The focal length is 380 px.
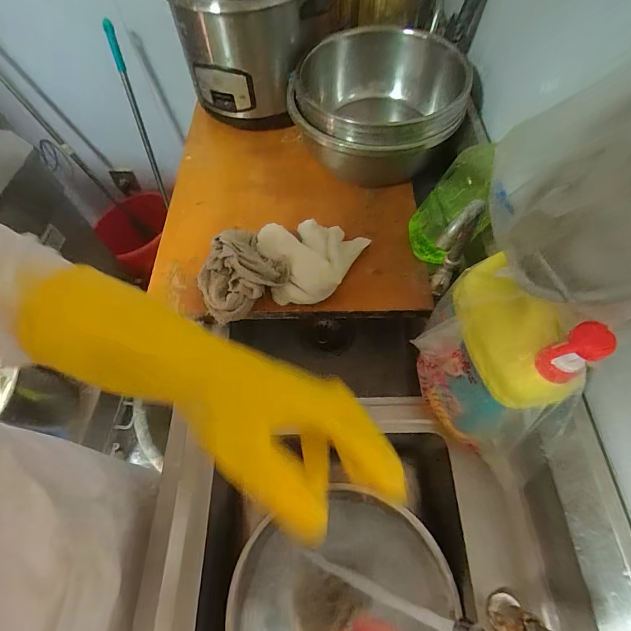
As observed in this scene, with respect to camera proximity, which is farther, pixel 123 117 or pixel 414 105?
pixel 123 117

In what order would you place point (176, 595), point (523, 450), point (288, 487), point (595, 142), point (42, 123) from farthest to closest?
point (42, 123) → point (176, 595) → point (523, 450) → point (595, 142) → point (288, 487)

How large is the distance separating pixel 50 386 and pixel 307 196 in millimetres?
841

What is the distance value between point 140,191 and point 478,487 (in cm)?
147.7

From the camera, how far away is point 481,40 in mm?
673

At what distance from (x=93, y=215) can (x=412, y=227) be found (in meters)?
1.53

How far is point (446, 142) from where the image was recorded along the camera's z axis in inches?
24.43

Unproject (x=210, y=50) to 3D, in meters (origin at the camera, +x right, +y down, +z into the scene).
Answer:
(-0.184, -0.467, 0.664)

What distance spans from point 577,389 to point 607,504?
0.392 feet

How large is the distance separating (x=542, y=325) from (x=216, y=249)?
17.33 inches

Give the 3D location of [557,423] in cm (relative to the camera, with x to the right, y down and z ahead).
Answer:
(24.4, 10.9, 37.9)

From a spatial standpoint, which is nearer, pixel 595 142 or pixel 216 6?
pixel 595 142

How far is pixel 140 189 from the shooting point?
1.44 metres

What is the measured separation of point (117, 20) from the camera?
90.2 cm

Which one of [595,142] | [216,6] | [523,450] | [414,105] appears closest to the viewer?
[595,142]

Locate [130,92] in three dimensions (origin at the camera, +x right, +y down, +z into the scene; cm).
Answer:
(-52.4, -62.9, 106.6)

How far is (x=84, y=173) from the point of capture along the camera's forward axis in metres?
1.32

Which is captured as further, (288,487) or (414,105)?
(414,105)

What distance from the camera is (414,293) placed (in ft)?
1.91

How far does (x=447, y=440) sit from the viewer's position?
0.50 metres

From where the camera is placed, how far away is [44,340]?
279mm

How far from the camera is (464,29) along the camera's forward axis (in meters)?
0.68

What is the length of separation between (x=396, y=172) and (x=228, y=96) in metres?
0.37
